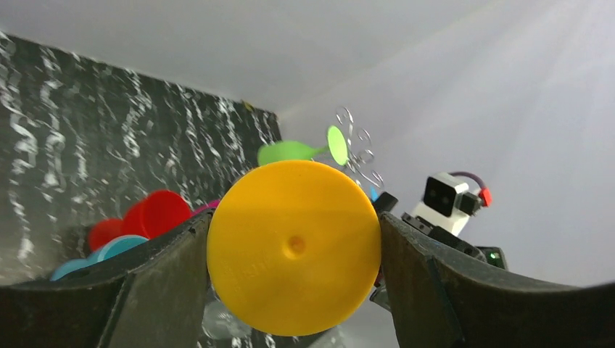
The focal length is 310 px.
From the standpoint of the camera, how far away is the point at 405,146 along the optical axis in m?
0.893

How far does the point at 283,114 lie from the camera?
1.134 m

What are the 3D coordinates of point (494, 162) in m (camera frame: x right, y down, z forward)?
(0.474, -0.037, 0.763)

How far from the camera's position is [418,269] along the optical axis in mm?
94

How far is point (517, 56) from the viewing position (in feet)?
2.411

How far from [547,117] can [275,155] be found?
62.0 centimetres

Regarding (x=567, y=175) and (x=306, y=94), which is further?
(x=306, y=94)

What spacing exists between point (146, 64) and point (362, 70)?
1.985 ft

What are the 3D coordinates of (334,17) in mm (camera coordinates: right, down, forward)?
(75, -364, 712)

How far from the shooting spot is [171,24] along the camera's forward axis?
1.953 feet

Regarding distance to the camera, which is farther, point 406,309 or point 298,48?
point 298,48

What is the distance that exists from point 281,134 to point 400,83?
44.7 centimetres

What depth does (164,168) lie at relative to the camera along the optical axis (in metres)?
0.674

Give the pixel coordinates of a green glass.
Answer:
[286, 152]

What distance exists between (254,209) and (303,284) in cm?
3.6

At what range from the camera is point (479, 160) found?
0.784 metres

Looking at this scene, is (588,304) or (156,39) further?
(156,39)

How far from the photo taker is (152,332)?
81 mm
